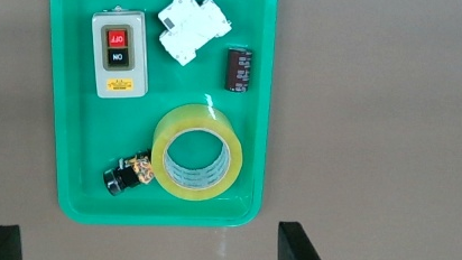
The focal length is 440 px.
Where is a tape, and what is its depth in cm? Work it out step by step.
Position in the image: (204, 183)
Edge pixels: (196, 104), (196, 200)
Size in the image = 200 - 104 = 96 px
Real size ≈ 11.8 cm
Distance from the camera = focal length × real size / size in the image = 440 × 11.8 / 96 = 54.1 cm
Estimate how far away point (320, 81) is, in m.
0.555
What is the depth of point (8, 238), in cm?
13.9
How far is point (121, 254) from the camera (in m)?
0.614
